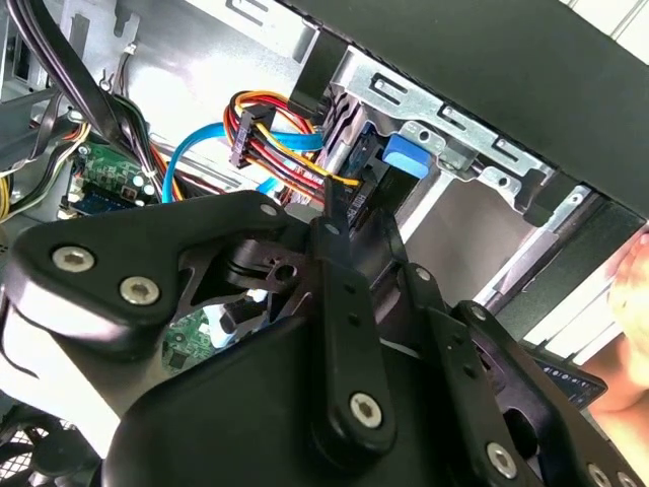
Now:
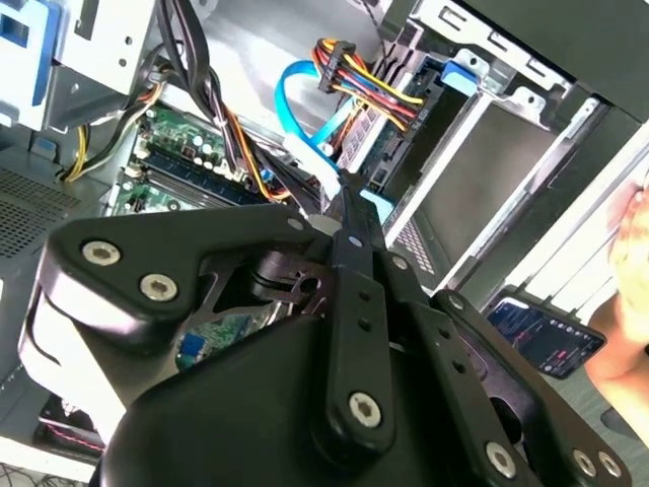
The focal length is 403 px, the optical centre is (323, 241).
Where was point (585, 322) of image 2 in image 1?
[583, 368]
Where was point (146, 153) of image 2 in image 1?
[79, 196]
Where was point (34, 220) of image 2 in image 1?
out of view
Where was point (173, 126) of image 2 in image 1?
[111, 163]
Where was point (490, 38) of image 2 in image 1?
[441, 113]
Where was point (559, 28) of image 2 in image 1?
[534, 104]
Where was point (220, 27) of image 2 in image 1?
[159, 53]
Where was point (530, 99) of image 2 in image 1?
[502, 181]
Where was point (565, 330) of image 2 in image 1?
[560, 377]
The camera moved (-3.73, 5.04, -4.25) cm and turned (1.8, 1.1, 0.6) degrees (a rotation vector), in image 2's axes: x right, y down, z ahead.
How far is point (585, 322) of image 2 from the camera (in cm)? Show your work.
Match in image 1: (583, 368)
Lens distortion: small
Corrected for the turn = (583, 368) rotated by (-1.8, -1.1, -0.6) degrees = (576, 378)
Shift in y = 378 − 322 = 56 px
Pixels from centre = 378 − 241 = 137 px
Depth = (focal length × move down − pixels from centre × move ahead) / shift = (403 × 5.04 − 137 × (-4.25)) / 56 = (2031.12 − (-582.25)) / 56 = 2613.37 / 56 = 46.7 cm
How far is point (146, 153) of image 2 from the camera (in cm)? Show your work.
Match in image 1: (79, 196)
Lens distortion: small
Corrected for the turn = (79, 196) rotated by (-1.8, -1.1, -0.6) degrees = (69, 211)
Shift in x = 69 − 146 = -77 px
Pixels from centre = 69 − 323 = -254 px
Depth = (focal length × move right − pixels from centre × move ahead) / shift = (403 × (-3.73) − (-254) × (-4.25)) / (-77) = (-1503.19 − 1079.5) / (-77) = -2582.69 / (-77) = 33.5 cm
